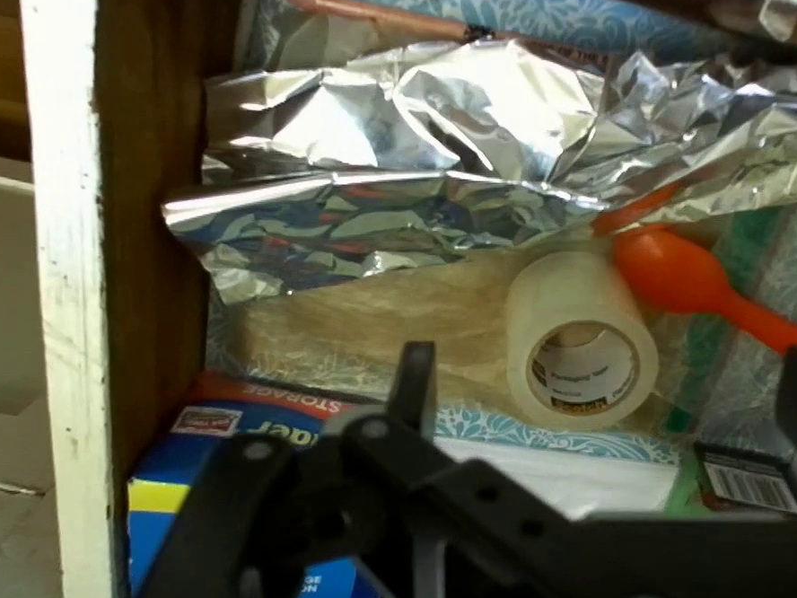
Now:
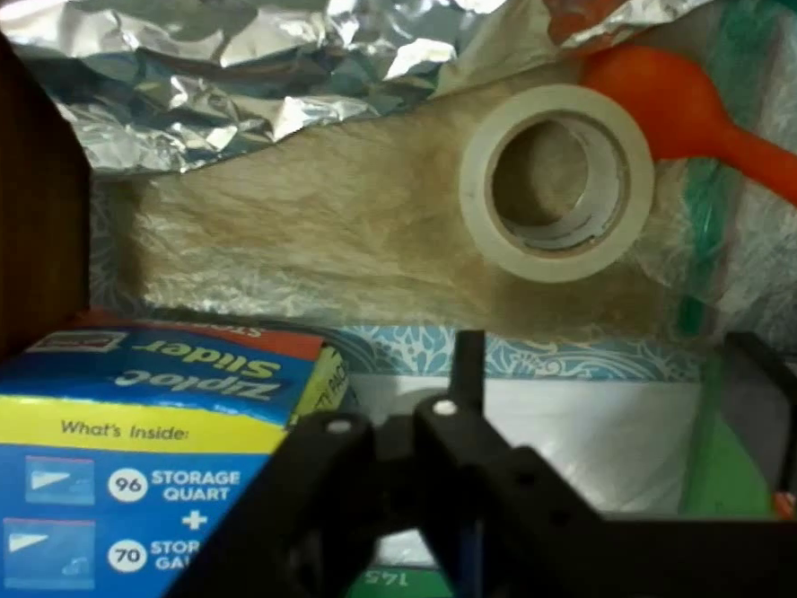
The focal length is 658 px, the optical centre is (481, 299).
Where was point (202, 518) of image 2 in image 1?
hidden
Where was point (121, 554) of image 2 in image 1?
hidden
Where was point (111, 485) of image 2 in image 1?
hidden
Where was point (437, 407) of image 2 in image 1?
on the gripper
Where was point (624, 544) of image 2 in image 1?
on the gripper
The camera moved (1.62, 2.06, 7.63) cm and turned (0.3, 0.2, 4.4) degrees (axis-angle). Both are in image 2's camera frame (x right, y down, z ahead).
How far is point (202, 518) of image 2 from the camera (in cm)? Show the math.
In image 1: hidden, so can't triangulate
Depth: about 19.5 cm
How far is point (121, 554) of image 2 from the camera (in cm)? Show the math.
In image 1: hidden, so can't triangulate
Depth: about 19.4 cm
